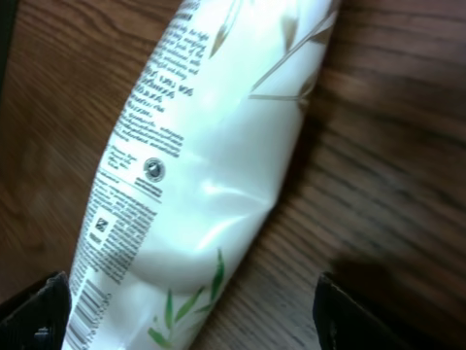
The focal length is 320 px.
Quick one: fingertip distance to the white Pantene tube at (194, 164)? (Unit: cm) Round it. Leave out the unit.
4
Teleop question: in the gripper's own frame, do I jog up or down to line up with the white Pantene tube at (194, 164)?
up
